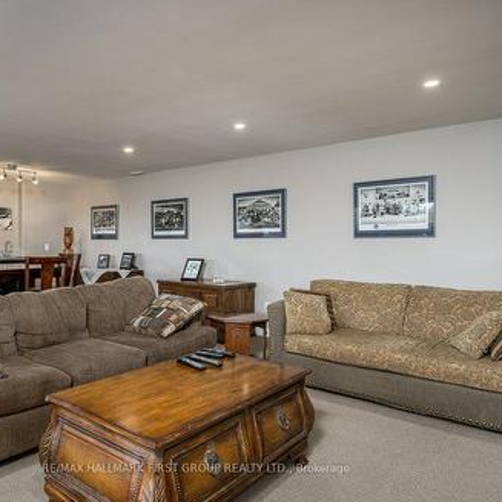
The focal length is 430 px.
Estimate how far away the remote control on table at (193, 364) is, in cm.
256.7
